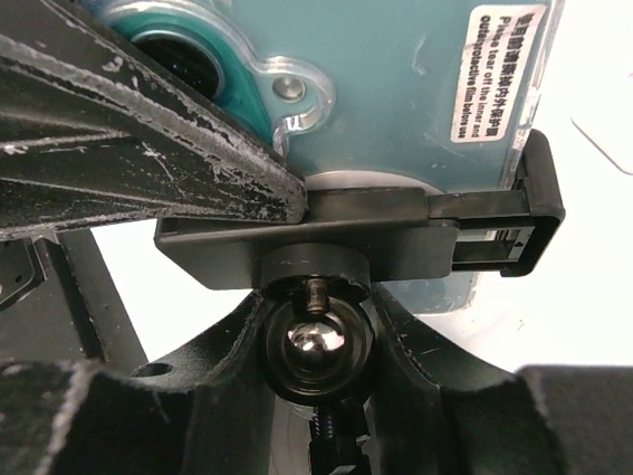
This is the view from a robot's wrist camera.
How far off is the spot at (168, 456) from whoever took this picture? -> Roughly 3.0 centimetres
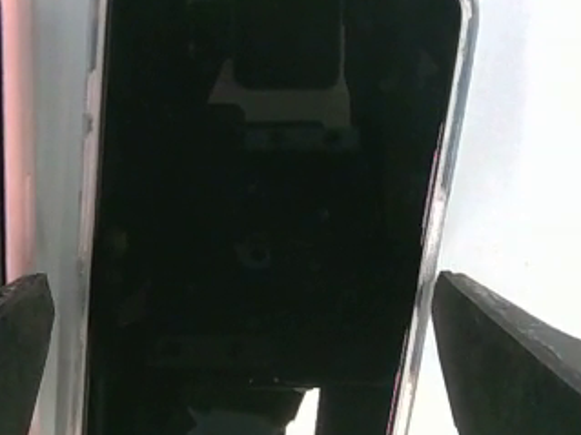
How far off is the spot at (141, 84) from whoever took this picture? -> Roughly 13.7 centimetres
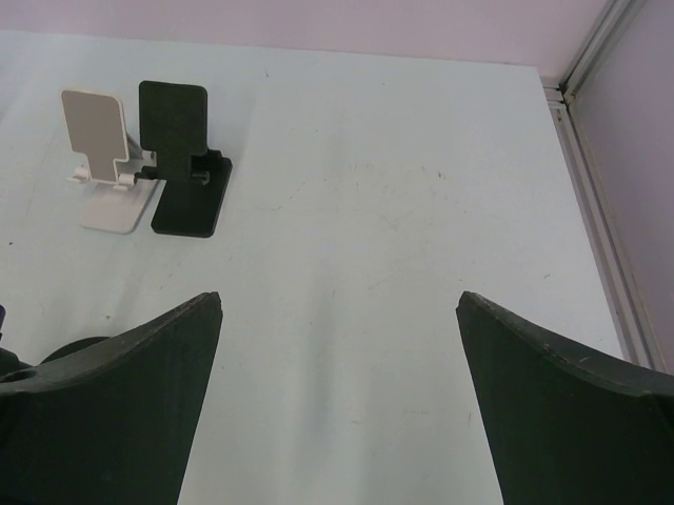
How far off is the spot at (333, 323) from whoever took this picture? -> Roughly 41.1 centimetres
